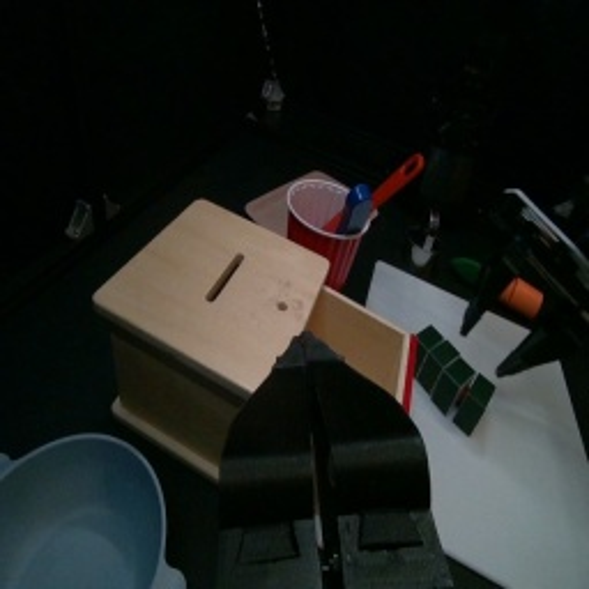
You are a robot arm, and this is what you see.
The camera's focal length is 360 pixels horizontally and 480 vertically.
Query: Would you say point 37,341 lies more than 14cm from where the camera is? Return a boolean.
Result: True
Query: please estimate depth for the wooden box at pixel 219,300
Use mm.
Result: In camera coordinates, the wooden box at pixel 219,300 has a depth of 257mm.
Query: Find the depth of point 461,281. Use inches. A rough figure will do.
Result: Relative to the camera, point 461,281 sits at a depth of 20in.
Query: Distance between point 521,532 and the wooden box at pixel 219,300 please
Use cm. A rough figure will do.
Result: As the crow flies, point 521,532 to the wooden box at pixel 219,300 is 29cm.
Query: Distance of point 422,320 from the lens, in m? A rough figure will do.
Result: Point 422,320 appears at a camera distance of 0.43m.
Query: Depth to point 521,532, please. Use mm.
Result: The distance between the lens and point 521,532 is 294mm.
